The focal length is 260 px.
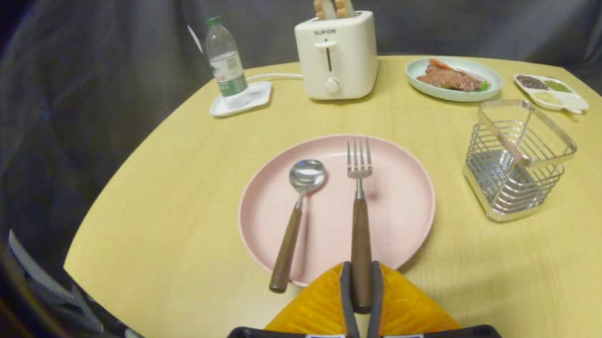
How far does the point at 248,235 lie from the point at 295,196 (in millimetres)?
81

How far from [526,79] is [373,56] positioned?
0.362 meters

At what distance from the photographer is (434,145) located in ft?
1.036

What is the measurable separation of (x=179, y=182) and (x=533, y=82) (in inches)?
29.04

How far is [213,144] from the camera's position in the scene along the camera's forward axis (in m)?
0.456

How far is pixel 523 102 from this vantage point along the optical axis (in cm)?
18.7

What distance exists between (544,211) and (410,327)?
253mm

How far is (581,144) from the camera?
0.224 m

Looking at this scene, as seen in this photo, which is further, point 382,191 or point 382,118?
point 382,118

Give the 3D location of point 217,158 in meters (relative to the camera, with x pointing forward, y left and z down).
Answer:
(0.416, 0.141, -0.019)

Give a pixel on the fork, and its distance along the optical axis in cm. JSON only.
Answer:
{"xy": [360, 218], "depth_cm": 17.9}

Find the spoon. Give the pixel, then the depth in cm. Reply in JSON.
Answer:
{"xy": [297, 218], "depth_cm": 24.5}

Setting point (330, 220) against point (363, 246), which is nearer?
point (363, 246)

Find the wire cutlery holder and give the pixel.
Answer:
[518, 163]

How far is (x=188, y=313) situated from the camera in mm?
207

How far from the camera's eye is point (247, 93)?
1.779ft

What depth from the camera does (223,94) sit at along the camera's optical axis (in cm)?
52.5

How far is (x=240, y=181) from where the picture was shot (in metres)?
0.356

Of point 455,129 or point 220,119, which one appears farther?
point 220,119

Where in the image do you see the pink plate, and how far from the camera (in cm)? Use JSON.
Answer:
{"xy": [408, 202], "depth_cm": 24.7}

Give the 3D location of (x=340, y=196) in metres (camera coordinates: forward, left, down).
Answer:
(0.286, -0.043, 0.035)
